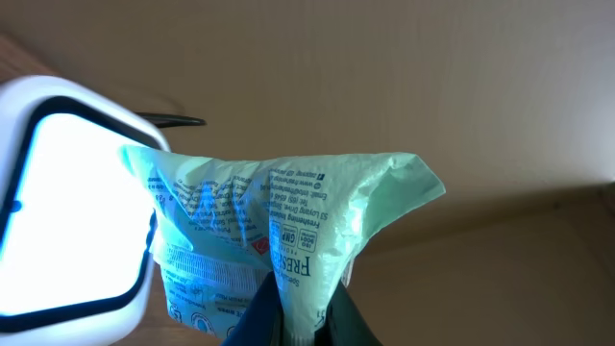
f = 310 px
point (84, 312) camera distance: 0.13 metres
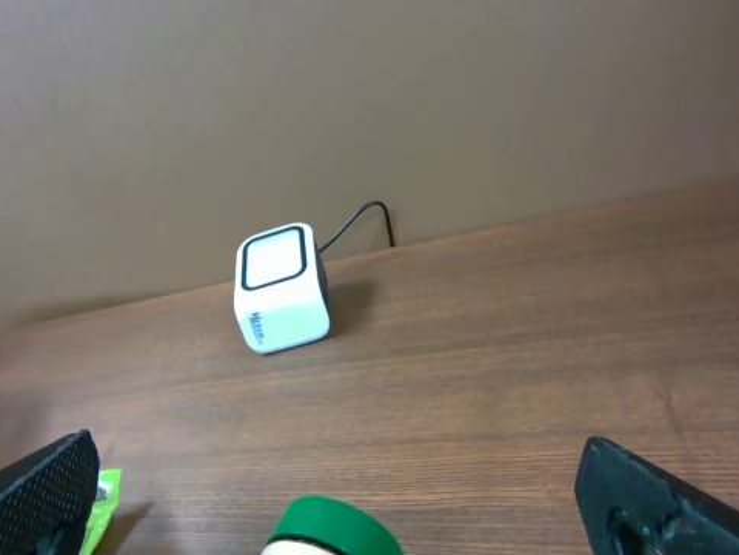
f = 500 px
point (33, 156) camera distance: 0.66 metres
